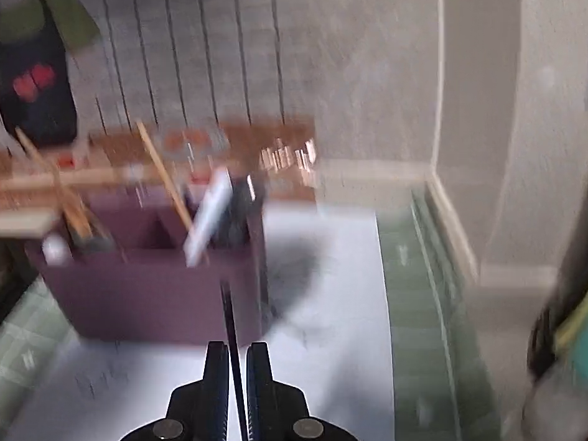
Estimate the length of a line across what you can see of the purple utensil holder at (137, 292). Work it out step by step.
True size ≈ 12.6 cm
Edge pixels: (143, 341), (150, 193)
Apparent size = √((150 − 143)² + (341 − 193)²) = 148 px
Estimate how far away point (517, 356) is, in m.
0.257
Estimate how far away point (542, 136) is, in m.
0.192
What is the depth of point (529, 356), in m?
0.247
